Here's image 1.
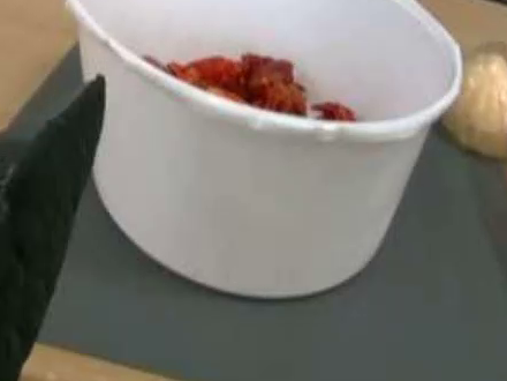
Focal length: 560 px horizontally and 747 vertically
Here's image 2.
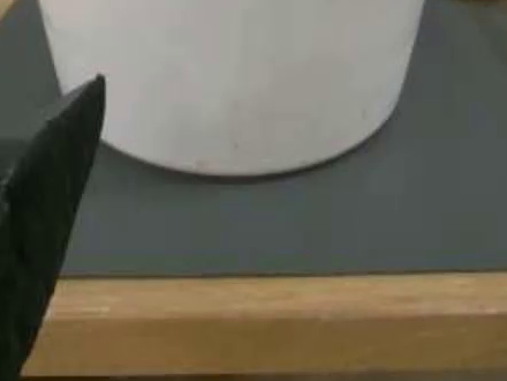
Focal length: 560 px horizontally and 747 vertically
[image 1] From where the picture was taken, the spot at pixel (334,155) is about 245 mm away.
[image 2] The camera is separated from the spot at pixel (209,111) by 226 mm.
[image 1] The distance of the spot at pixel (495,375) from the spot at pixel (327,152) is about 133 mm.
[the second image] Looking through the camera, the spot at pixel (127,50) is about 217 mm away.
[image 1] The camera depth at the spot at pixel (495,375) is 291 mm.
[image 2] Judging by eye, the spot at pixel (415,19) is 254 mm from the camera.
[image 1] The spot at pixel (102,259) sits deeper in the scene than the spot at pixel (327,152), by 54 mm.
